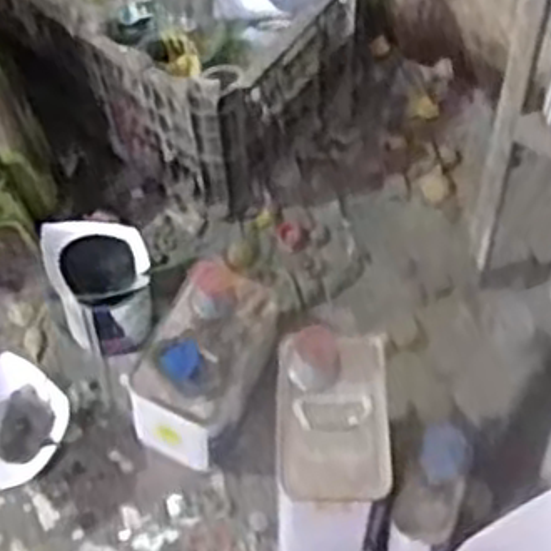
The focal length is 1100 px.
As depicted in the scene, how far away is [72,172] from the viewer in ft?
4.970

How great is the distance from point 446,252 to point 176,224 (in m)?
0.372

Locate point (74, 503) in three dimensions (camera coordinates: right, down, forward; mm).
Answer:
(-235, 264, 1326)

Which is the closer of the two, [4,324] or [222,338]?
[222,338]

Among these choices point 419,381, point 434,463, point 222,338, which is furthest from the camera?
point 419,381

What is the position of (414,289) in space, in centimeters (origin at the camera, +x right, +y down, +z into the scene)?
(18.6, 1.8, 146.9)

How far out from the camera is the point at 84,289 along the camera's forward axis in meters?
1.313

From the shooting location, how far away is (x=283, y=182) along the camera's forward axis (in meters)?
1.507

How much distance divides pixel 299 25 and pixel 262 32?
0.072 meters

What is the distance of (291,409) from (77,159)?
0.589 metres

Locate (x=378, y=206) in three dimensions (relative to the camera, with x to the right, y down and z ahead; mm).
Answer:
(143, -97, 1518)

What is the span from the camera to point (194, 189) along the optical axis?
58.02 inches

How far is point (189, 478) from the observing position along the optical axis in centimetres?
134.2

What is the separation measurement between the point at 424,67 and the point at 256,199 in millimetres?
360

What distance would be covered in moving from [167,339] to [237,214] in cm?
27.2

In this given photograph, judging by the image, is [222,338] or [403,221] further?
[403,221]

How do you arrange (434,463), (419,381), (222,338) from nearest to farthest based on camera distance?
(434,463), (222,338), (419,381)

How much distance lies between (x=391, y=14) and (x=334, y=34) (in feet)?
0.611

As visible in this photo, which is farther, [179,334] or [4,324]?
[4,324]

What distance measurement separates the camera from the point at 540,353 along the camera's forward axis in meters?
1.256

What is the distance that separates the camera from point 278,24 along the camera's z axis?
4.561ft

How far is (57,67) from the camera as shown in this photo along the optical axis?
1469 millimetres

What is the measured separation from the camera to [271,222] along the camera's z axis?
1.471 m
